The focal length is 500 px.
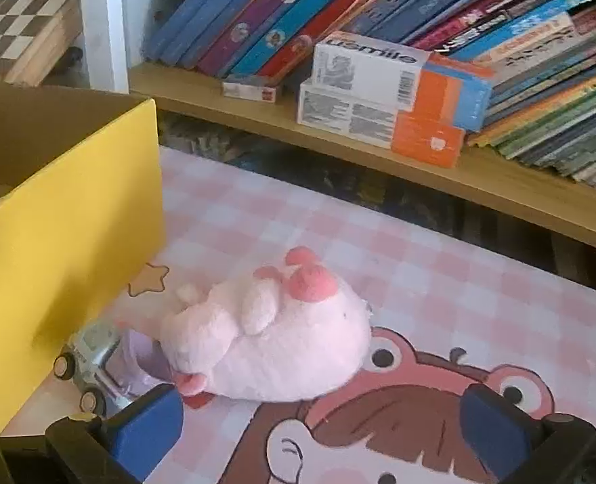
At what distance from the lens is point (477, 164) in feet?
1.388

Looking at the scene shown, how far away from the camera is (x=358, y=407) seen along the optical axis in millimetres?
279

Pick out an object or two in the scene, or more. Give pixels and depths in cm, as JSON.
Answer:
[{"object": "yellow box", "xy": [31, 254], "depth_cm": 23.9}]

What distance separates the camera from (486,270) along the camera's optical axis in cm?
37.7

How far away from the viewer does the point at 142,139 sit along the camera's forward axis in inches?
11.93

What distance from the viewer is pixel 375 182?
0.561 m

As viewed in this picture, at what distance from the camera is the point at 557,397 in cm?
28.6

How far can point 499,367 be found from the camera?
0.998 ft

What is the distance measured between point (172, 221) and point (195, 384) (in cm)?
17.7

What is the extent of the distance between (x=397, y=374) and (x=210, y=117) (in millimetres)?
303

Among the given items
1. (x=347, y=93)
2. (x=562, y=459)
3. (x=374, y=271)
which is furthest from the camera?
(x=347, y=93)

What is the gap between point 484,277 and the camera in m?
0.371

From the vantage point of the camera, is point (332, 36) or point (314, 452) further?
point (332, 36)

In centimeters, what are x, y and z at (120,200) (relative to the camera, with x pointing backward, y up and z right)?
(-30.2, 2.7, -11.1)

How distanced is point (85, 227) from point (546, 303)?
32.8 centimetres

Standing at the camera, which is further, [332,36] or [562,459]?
[332,36]

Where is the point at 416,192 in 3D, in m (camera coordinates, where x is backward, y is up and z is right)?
(-0.560, 0.057, 0.133)
